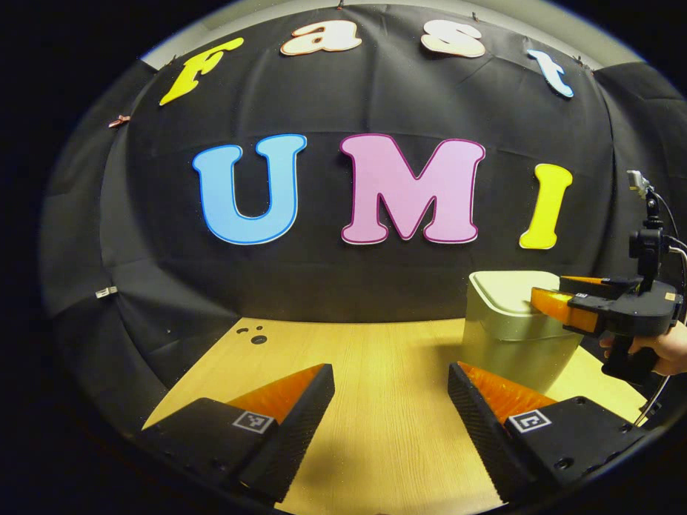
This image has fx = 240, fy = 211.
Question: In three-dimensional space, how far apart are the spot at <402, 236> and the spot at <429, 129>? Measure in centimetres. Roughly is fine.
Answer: 32 cm

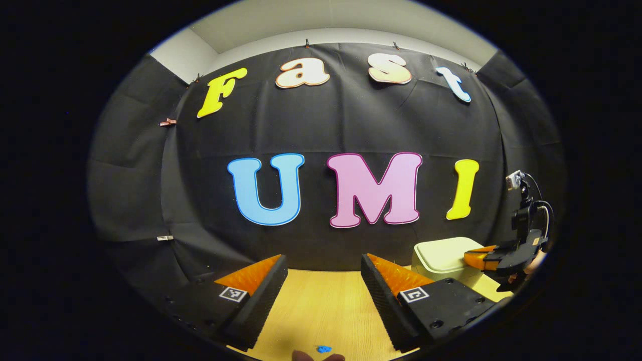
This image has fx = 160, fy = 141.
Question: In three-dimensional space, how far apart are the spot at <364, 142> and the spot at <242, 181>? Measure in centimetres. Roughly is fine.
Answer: 51 cm

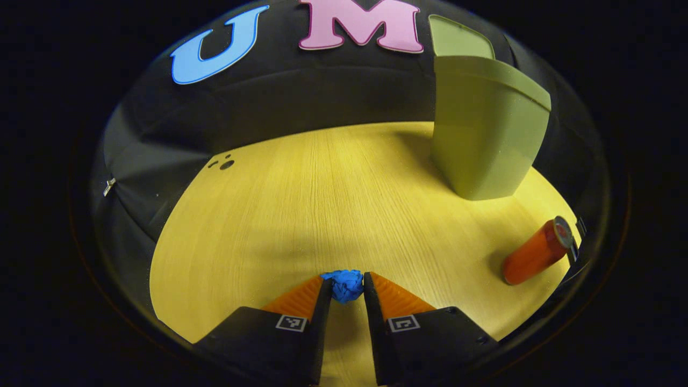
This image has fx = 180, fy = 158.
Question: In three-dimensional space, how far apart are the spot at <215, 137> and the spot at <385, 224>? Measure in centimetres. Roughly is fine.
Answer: 60 cm

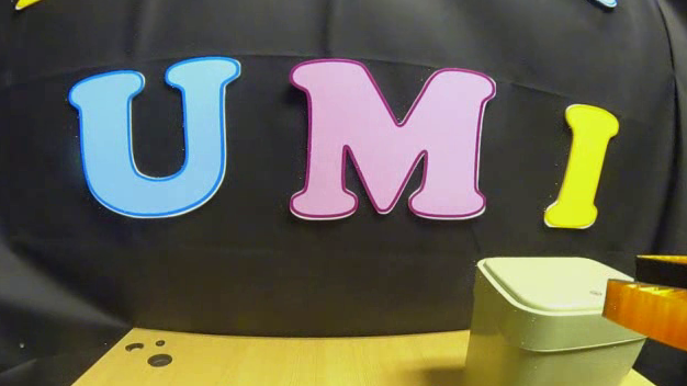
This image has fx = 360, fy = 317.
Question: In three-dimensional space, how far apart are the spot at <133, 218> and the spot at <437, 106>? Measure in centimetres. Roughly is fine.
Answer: 59 cm

